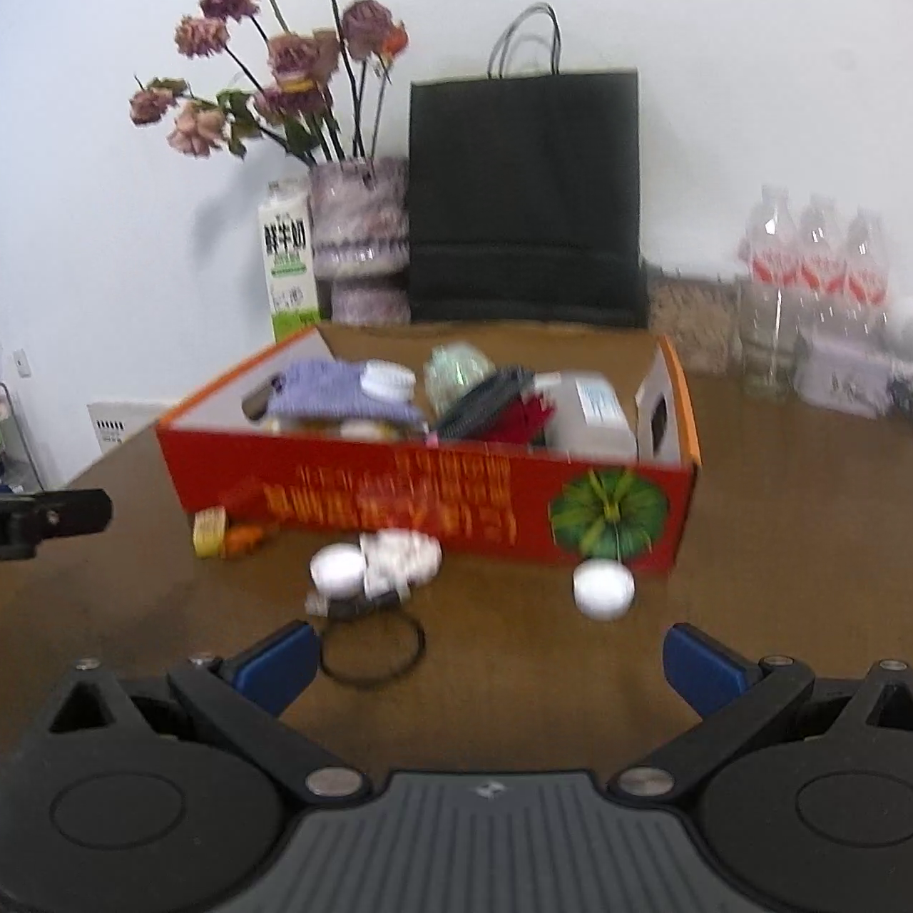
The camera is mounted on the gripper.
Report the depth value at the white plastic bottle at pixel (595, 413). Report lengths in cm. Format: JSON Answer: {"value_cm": 29.3}
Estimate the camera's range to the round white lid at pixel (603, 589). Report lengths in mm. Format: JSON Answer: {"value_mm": 256}
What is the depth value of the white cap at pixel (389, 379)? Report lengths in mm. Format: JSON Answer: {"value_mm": 374}
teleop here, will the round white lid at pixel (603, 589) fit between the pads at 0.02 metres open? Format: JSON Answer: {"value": false}
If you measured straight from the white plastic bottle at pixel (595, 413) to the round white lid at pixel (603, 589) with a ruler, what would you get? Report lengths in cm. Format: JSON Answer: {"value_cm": 10.0}
